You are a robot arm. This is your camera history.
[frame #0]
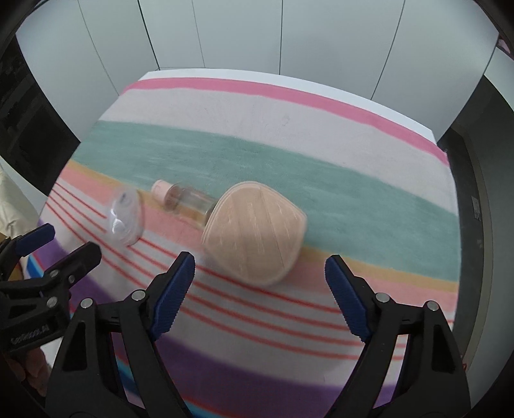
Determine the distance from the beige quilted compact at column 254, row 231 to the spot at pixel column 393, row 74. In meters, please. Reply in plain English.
Around 0.928 m.
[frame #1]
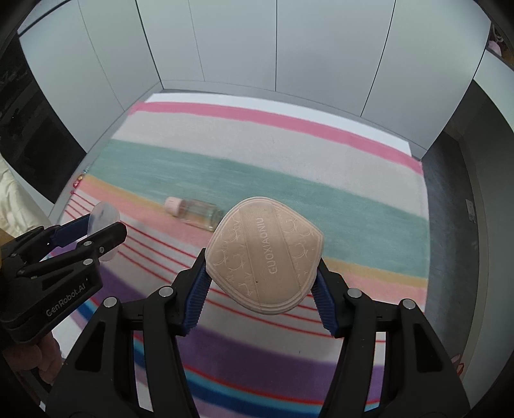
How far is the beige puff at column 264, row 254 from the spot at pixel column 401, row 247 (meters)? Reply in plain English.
It's about 0.197 m.
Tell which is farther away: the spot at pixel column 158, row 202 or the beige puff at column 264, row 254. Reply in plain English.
That would be the spot at pixel column 158, row 202.
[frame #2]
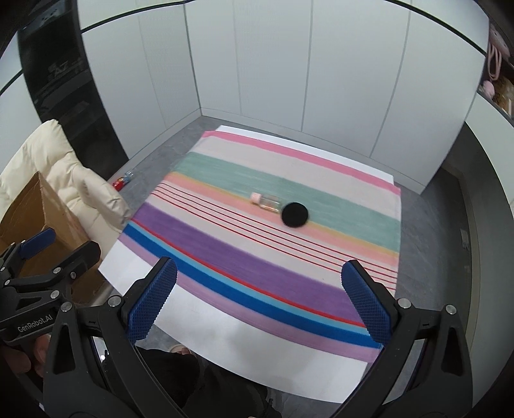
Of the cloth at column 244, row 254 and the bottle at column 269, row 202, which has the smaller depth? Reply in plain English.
It looks like the cloth is nearer.
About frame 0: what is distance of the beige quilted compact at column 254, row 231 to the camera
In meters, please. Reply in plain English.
Roughly 0.124 m from the viewpoint.
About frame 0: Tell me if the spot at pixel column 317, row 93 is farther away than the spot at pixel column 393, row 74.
No.
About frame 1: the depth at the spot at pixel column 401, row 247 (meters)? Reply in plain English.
Its depth is about 0.191 m.
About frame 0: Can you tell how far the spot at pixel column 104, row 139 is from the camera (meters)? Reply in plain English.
That's 0.215 m.
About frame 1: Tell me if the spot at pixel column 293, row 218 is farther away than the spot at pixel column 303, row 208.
No.
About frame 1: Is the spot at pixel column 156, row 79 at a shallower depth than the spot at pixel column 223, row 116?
No.
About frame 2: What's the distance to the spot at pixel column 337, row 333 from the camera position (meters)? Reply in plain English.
Roughly 0.250 m.
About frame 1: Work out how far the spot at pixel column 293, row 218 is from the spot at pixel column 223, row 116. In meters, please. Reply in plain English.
Best guess: 0.252 m.
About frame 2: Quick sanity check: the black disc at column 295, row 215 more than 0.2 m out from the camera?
Yes.
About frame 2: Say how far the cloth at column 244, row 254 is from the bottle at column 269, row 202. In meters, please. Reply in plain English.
My estimate is 0.119 m.
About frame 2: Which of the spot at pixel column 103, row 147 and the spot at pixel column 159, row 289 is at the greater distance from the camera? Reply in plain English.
The spot at pixel column 103, row 147 is deeper.
